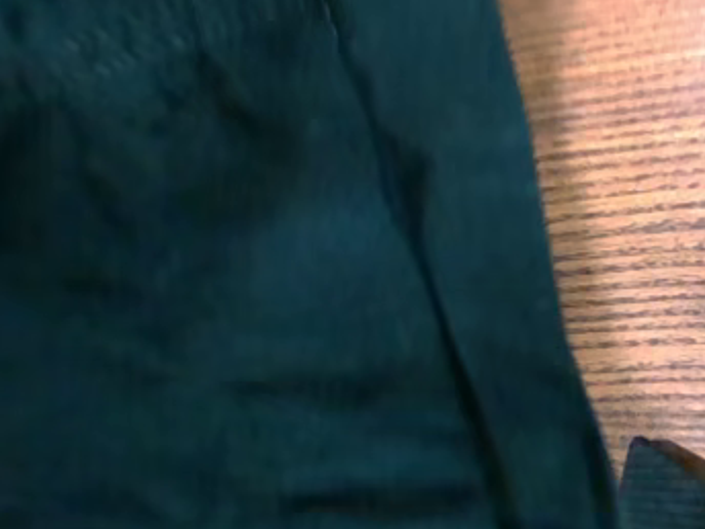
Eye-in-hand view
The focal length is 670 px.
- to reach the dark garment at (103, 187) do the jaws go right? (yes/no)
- no
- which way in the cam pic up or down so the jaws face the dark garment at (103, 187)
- up
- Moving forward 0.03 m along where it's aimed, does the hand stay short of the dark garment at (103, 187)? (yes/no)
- yes
